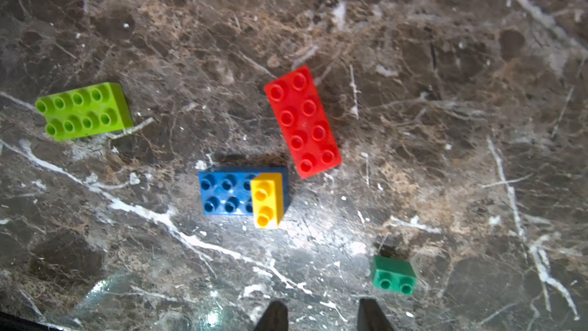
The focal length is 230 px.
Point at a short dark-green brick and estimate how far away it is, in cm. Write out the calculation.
Location: (394, 275)
Edge pixels: (371, 269), (416, 281)
Size in pixels = √((416 − 371)² + (281 − 269)²) = 47 px
Actual size ≈ 3.5 cm
Depth = focal length × actual size / size in pixels = 230 × 3.5 / 47 = 17.1 cm
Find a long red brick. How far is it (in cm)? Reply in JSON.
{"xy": [302, 122], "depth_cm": 15.5}
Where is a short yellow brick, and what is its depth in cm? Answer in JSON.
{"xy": [267, 201], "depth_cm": 15.0}
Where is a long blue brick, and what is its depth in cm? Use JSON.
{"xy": [223, 194], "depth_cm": 17.3}
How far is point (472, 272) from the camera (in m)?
0.194
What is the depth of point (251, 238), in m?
0.203
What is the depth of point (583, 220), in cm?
17.6
